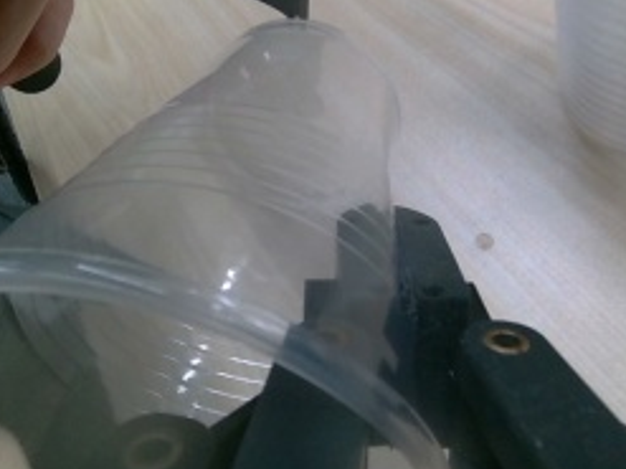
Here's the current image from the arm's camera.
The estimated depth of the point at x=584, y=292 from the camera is 17.0 cm.
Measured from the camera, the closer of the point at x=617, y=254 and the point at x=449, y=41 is the point at x=617, y=254.
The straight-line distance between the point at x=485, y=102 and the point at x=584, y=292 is 8.4 cm.
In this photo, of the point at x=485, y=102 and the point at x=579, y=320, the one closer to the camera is the point at x=579, y=320.
